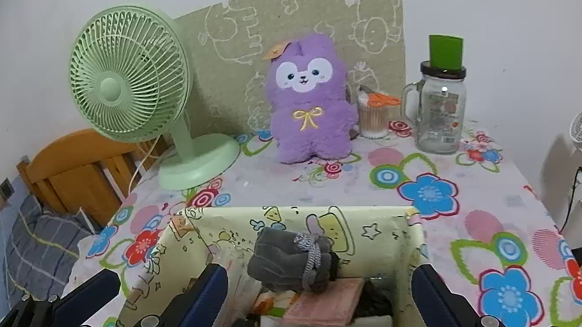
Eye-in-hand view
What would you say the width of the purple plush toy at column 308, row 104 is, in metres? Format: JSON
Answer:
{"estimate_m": 0.125}
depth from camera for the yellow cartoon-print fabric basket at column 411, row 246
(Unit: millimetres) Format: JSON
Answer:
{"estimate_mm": 158}
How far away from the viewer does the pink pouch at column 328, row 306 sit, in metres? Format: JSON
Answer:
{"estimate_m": 0.157}
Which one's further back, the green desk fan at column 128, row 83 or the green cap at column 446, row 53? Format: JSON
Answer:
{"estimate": "green cap"}
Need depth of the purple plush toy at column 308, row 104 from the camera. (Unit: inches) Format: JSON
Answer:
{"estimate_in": 14.9}
